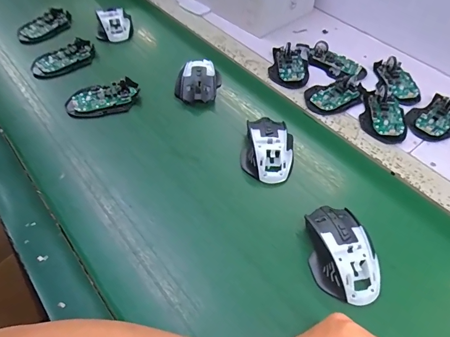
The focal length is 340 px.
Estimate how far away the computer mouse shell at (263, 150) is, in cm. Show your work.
Opposite edges: (267, 117), (267, 184)
Actual size: about 9.7 cm
Size in pixels = 184 - 117 = 67 px
Depth = focal length * actual size / size in pixels = 340 * 9.7 / 67 = 49.2 cm
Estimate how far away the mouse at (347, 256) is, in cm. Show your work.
Opposite edges: (322, 206), (359, 306)
Actual size: about 12.4 cm
Size in pixels = sqrt((359 - 322)^2 + (306 - 206)^2) = 107 px
Depth = focal length * actual size / size in pixels = 340 * 12.4 / 107 = 39.4 cm
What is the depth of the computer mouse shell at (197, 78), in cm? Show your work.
Opposite edges: (175, 82), (221, 81)
Actual size: about 7.8 cm
Size in pixels = sqrt((221 - 175)^2 + (82 - 81)^2) = 46 px
Depth = focal length * actual size / size in pixels = 340 * 7.8 / 46 = 57.7 cm
